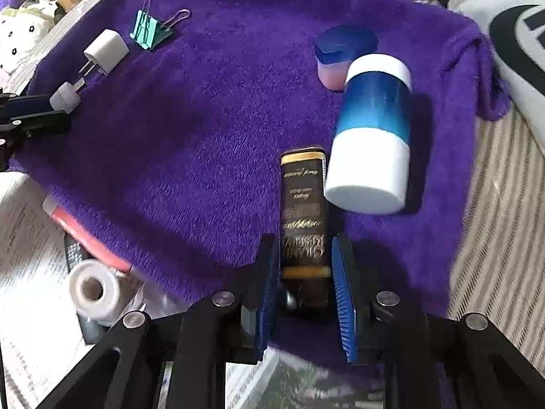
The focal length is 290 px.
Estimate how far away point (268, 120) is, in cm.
16.4
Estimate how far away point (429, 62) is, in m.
0.168
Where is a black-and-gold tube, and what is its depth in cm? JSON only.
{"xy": [304, 216], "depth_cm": 12.9}
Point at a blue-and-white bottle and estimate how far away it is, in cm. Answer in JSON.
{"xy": [371, 135], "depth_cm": 11.8}
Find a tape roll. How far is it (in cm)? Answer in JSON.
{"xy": [94, 290], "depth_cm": 10.1}
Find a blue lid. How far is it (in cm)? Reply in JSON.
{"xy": [342, 58], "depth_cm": 14.8}
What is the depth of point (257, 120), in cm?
16.5
